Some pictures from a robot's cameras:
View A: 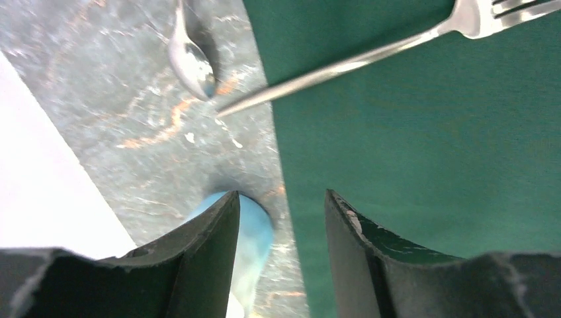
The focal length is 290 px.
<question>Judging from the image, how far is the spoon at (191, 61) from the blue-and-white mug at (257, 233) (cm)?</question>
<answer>15.1 centimetres</answer>
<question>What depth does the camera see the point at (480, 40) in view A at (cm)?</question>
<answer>14.0 centimetres</answer>
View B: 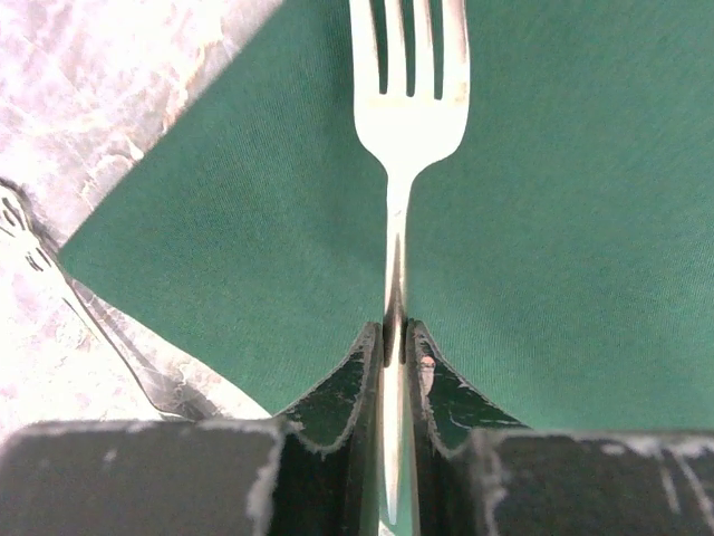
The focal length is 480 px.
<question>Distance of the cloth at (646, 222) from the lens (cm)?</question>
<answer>13.7 centimetres</answer>
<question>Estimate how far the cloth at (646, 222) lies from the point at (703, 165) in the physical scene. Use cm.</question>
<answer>2.1 centimetres</answer>
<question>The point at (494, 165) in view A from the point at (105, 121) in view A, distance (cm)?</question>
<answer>32.8 centimetres</answer>
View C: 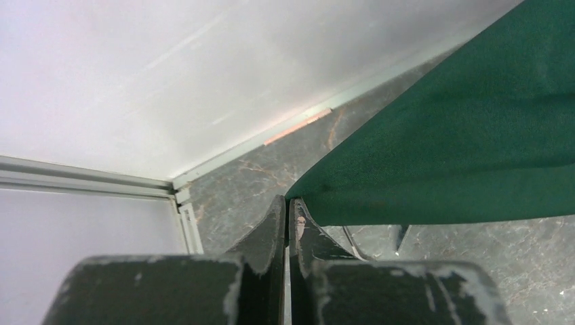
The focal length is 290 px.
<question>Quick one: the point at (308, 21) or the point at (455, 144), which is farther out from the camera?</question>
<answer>the point at (308, 21)</answer>
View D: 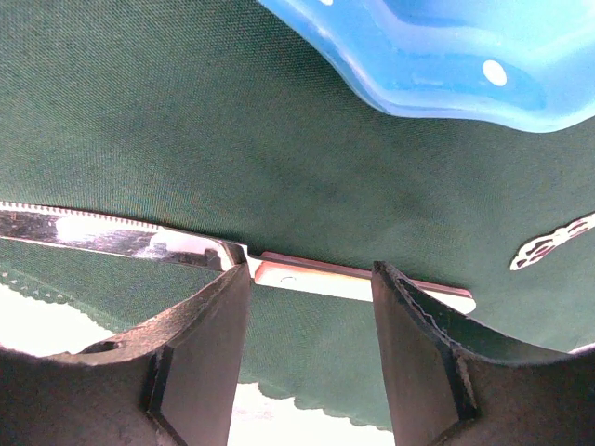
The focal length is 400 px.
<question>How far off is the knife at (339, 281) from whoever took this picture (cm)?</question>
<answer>16.8 centimetres</answer>
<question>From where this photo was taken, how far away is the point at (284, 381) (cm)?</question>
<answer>23.0 centimetres</answer>
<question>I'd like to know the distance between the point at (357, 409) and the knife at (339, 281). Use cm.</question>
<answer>16.9 centimetres</answer>
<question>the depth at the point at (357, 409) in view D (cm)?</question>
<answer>29.1 centimetres</answer>
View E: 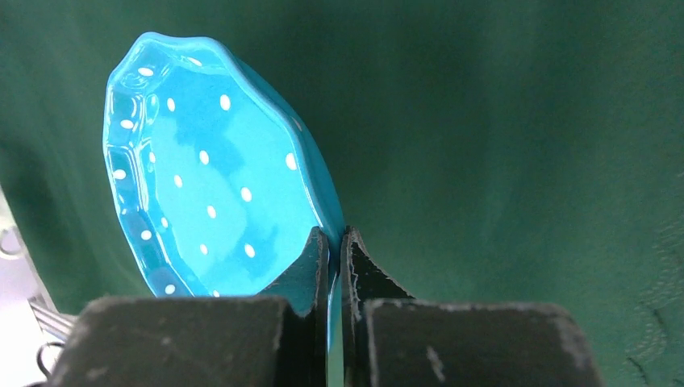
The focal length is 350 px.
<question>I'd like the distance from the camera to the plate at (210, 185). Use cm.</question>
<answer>19.6 centimetres</answer>
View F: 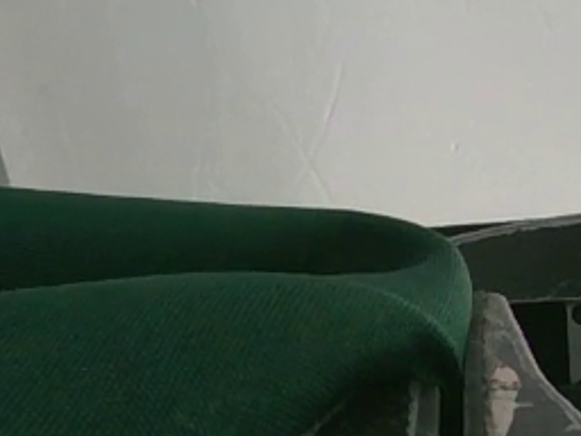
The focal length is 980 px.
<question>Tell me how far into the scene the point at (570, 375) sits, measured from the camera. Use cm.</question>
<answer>26.2 centimetres</answer>
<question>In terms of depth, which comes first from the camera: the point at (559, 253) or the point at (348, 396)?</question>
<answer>the point at (348, 396)</answer>
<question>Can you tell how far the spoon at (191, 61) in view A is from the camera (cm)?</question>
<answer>19.8 centimetres</answer>
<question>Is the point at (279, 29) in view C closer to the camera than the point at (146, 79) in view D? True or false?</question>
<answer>false</answer>
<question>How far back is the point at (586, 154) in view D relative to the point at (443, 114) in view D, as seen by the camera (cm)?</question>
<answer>5.6 centimetres</answer>
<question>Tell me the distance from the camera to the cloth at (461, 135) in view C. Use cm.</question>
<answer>22.2 centimetres</answer>
